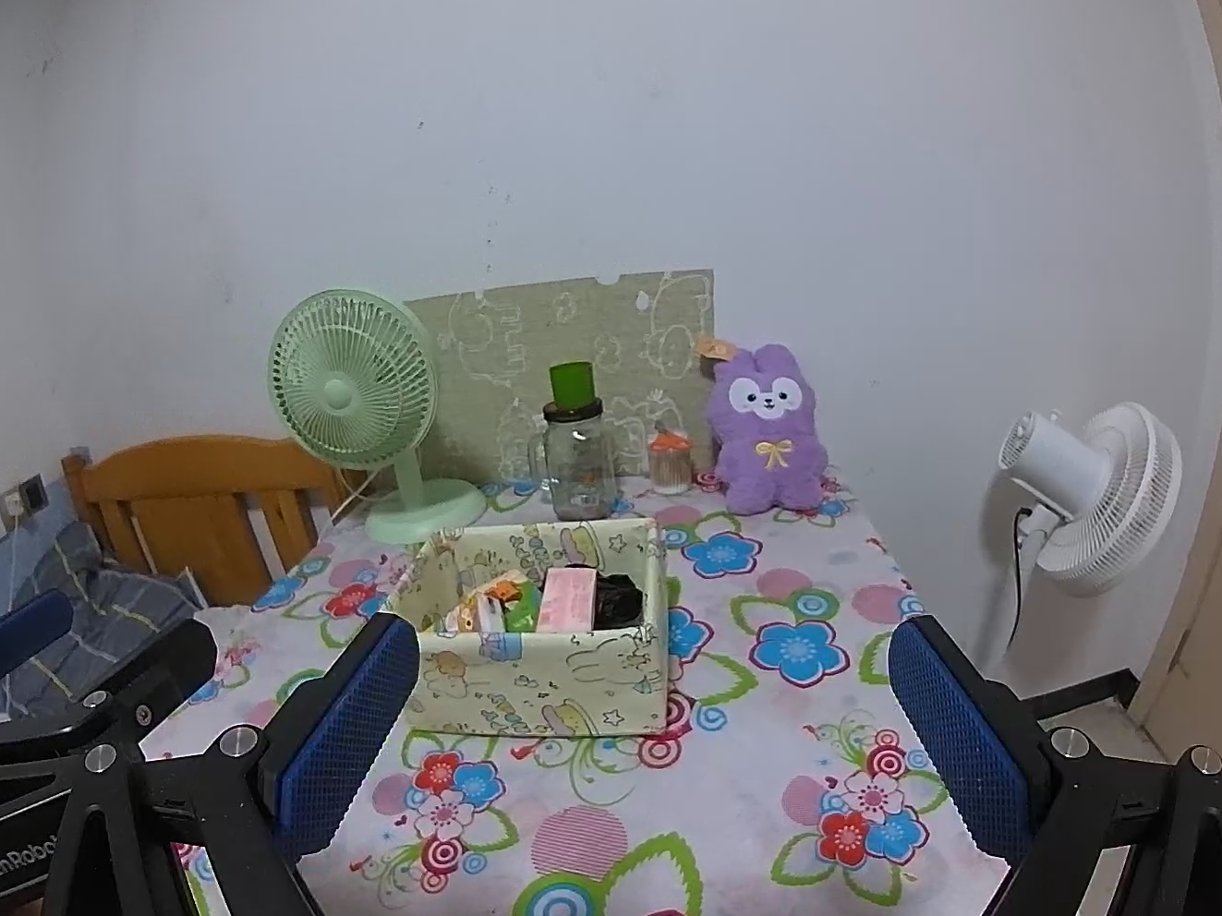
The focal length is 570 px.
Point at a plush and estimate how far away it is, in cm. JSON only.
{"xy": [761, 405], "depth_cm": 67.7}
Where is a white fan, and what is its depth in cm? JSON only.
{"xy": [1106, 488], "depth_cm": 58.1}
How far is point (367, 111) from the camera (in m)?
0.638
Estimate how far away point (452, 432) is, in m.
0.810
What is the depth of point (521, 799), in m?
0.311
